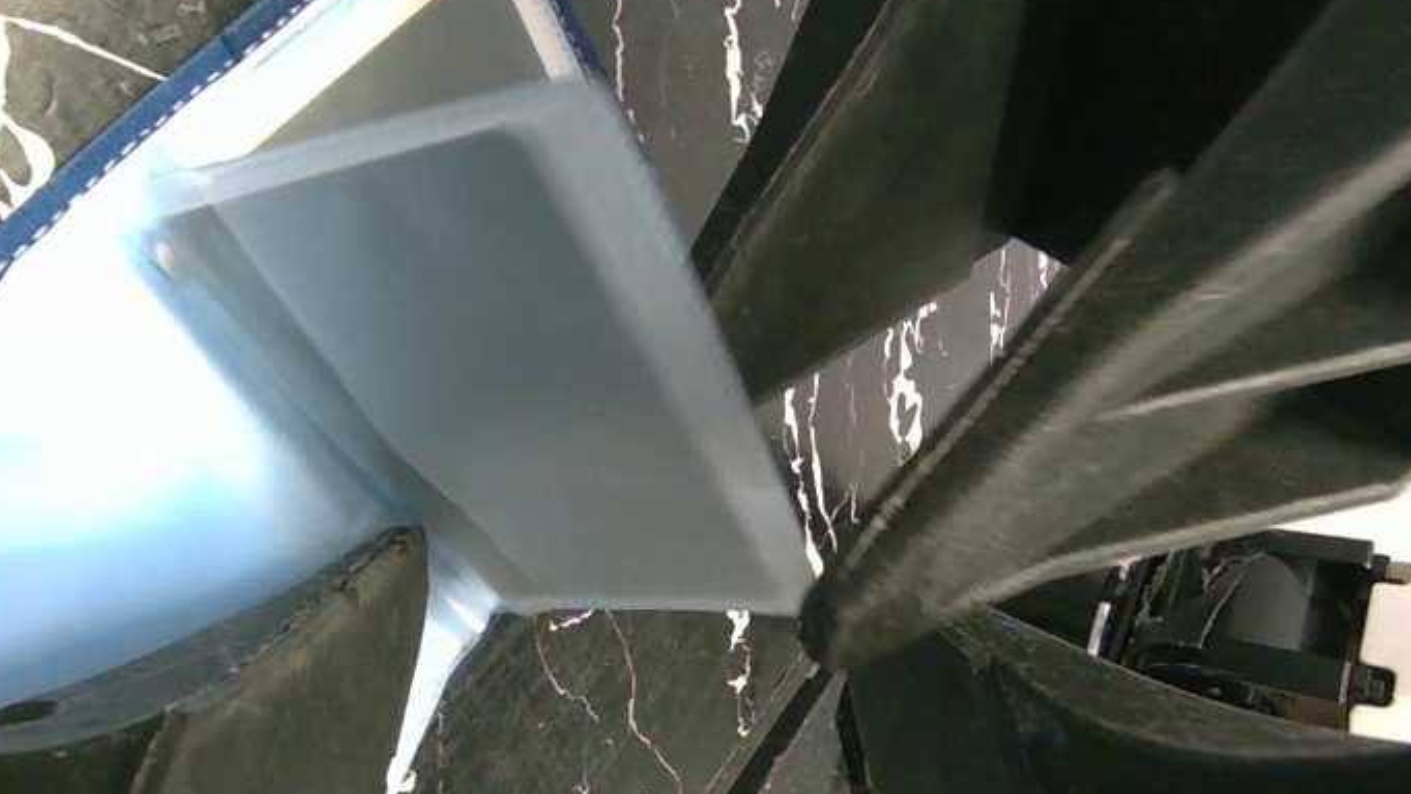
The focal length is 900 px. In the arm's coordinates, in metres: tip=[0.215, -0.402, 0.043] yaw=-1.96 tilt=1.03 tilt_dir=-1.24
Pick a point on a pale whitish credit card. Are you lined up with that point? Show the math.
Pale whitish credit card: at (523, 372)
Spot straight below the gripper: (491, 507)
Offset right in the image: about -0.037 m, after correcting for the viewing angle (in raw pixels, the point is right of the landing spot)
Offset up in the image: about 0.038 m
Image right, in the arm's axes = (cos(yaw), sin(yaw)) = (cos(-1.96), sin(-1.96)) = (-0.379, -0.925)
Image up, in the arm's axes = (-sin(yaw), cos(yaw)) = (0.925, -0.379)
Move = offset right * image right + offset up * image up = -0.037 * (-0.379, -0.925) + 0.038 * (0.925, -0.379) = (0.049, 0.020) m
New position = tip + move = (0.215, -0.402) + (0.049, 0.020) = (0.264, -0.382) m
Distance to move = sqrt(0.049^2 + 0.020^2) = 0.053 m
Lined up (within 0.02 m)? 0.053 >= 0.02, so no
